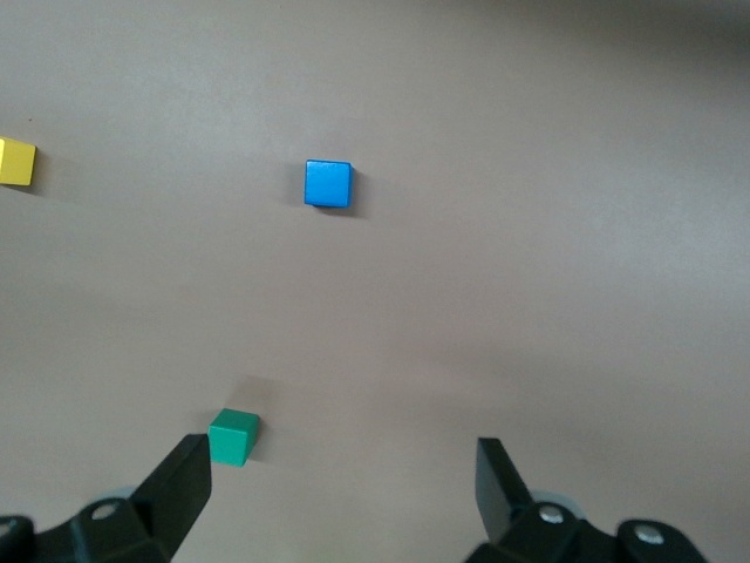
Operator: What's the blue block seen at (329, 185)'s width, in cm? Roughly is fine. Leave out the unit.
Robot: 5
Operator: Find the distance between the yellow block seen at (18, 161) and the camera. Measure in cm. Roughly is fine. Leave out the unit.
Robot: 53
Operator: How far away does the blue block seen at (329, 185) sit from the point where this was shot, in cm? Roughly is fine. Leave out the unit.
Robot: 51
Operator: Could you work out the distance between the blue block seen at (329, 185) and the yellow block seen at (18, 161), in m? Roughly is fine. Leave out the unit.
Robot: 0.37
